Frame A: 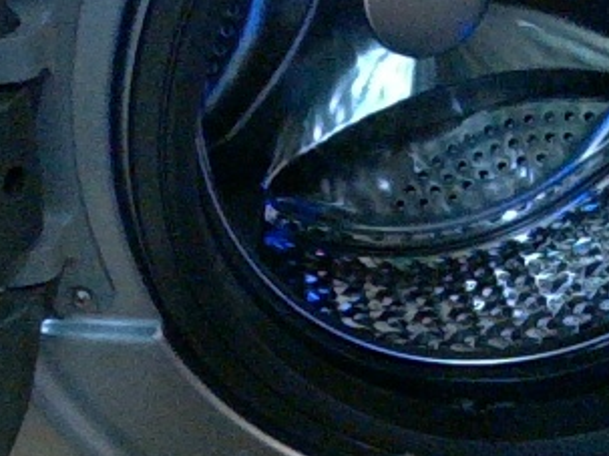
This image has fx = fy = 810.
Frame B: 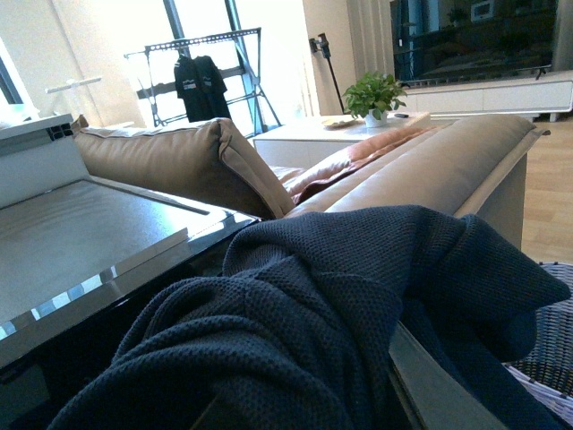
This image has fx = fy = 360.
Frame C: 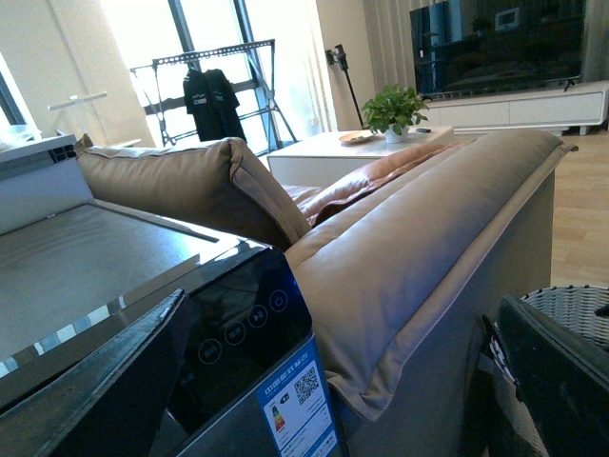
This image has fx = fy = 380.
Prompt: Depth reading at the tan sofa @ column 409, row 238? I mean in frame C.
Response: 58.7cm

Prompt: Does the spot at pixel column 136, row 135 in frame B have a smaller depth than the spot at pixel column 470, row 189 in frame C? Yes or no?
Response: no

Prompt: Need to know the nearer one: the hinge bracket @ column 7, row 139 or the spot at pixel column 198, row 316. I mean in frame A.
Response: the hinge bracket @ column 7, row 139

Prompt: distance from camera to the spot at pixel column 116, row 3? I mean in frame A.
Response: 30.2cm

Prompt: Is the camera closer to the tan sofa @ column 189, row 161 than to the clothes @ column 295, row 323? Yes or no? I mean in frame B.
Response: no

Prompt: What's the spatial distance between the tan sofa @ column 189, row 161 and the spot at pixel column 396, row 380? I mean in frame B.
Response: 68.6cm

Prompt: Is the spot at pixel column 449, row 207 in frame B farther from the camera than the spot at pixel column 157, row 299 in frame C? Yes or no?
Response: yes

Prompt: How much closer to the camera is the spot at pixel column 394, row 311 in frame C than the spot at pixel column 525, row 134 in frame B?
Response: 55.2cm

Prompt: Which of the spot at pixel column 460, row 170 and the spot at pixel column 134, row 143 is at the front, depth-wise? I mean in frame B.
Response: the spot at pixel column 460, row 170

